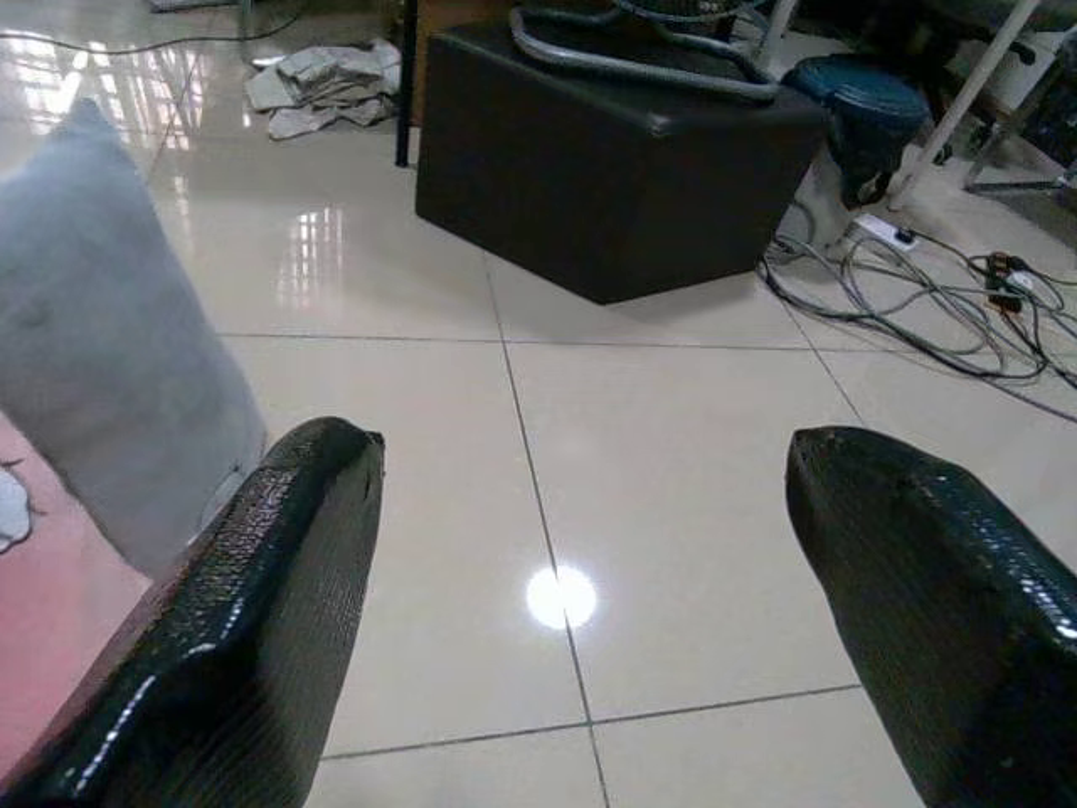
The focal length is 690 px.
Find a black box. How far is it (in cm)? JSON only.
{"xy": [615, 160], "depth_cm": 91.3}
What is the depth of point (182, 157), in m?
1.142
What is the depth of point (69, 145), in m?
0.500
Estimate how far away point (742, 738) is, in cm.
66.4
